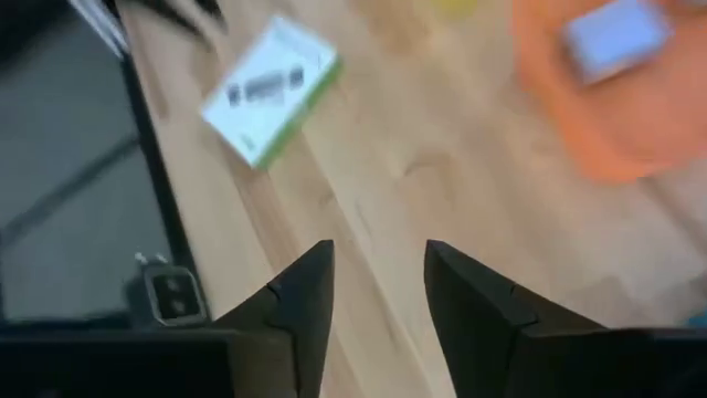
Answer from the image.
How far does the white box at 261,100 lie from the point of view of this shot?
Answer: It's roughly 32.1 centimetres from the lens.
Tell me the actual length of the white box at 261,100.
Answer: I'd guess 12.4 centimetres.
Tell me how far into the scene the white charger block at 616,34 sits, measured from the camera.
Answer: The white charger block at 616,34 sits about 22.0 centimetres away.
